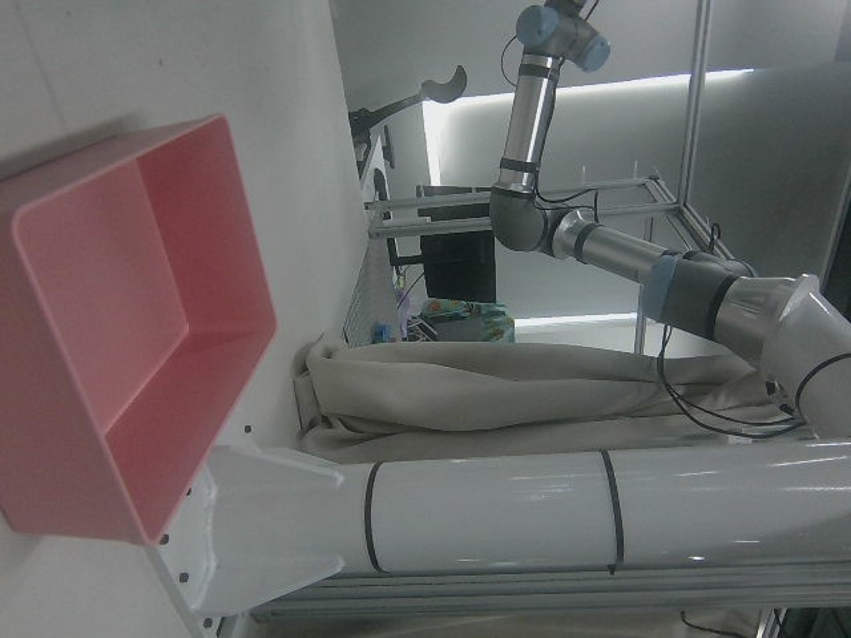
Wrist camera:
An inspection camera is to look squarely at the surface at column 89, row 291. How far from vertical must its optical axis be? ~1 degree.
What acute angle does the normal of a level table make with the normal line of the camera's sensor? ~84 degrees.
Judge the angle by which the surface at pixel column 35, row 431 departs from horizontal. ~88 degrees.
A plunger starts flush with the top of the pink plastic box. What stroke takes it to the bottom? ~0.10 metres.
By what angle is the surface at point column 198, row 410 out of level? ~90 degrees.
